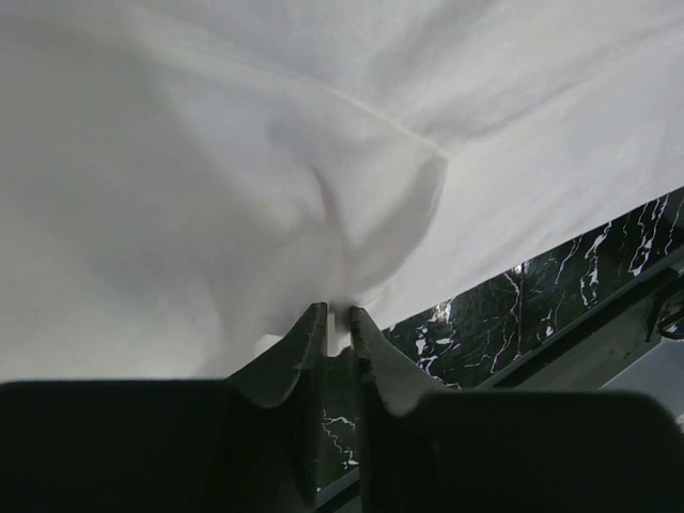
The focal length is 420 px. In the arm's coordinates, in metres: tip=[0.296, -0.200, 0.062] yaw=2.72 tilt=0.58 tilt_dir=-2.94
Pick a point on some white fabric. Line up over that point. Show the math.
White fabric: pixel (219, 166)
Where the gripper would land: (293, 259)
Offset right in the image ≈ -0.026 m
Offset up in the image ≈ 0.045 m
Image right, in the arm's axes = (cos(yaw), sin(yaw)) = (cos(2.72), sin(2.72)) = (-0.912, 0.409)
Image up, in the arm's axes = (-sin(yaw), cos(yaw)) = (-0.409, -0.912)
Move = offset right · image right + offset up · image up = -0.026 · (-0.912, 0.409) + 0.045 · (-0.409, -0.912) = (0.005, -0.052) m
Target = tip + move = (0.296, -0.200) + (0.005, -0.052) = (0.301, -0.252) m
Distance to move = √(0.005² + (-0.052)²) = 0.052 m
Lined up before the move (within 0.02 m)? 0.052 ≥ 0.02, so no
